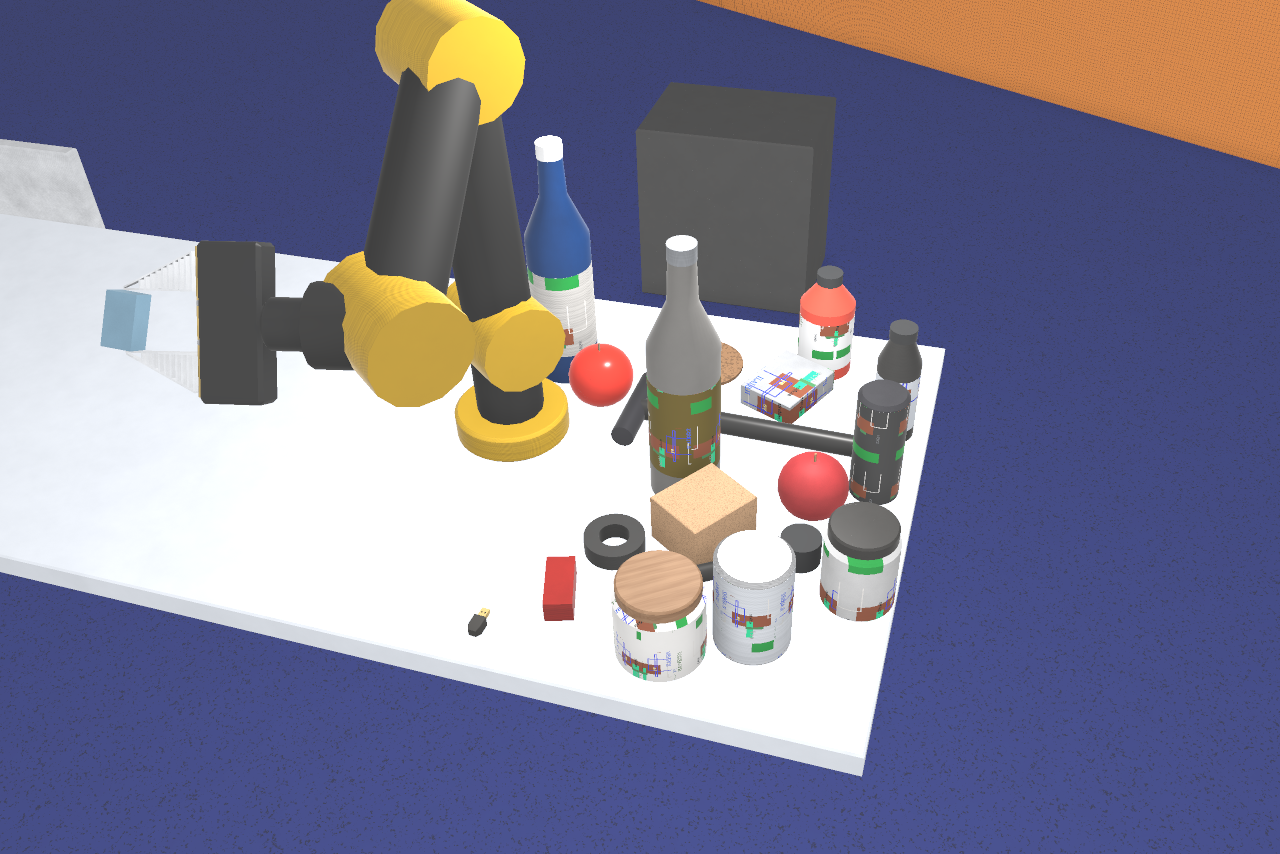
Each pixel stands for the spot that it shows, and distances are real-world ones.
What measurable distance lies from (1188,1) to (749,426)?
2812 millimetres

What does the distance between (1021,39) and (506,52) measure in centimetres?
320.6

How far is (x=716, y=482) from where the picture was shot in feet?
3.984

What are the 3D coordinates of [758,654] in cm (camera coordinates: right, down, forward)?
(10.9, 20.8, 108.4)

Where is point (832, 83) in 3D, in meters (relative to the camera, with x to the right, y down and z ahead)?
(0.657, -1.173, 4.040)

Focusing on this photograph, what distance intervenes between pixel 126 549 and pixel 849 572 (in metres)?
0.752

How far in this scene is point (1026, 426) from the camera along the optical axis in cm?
258.2

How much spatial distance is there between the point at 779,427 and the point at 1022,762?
92.7 centimetres

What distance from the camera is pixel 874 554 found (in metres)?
1.075

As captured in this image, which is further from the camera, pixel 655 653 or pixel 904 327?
pixel 904 327

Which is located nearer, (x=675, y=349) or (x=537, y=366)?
(x=675, y=349)

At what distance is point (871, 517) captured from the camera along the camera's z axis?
1.104 m

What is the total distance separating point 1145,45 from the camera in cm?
355.4

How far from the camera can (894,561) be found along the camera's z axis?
109.1 cm

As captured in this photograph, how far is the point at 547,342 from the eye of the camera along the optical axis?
127.4 centimetres

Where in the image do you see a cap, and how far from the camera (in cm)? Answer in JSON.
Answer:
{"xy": [804, 545], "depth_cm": 117.6}

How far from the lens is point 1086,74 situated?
12.230 ft

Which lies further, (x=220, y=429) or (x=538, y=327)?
(x=220, y=429)
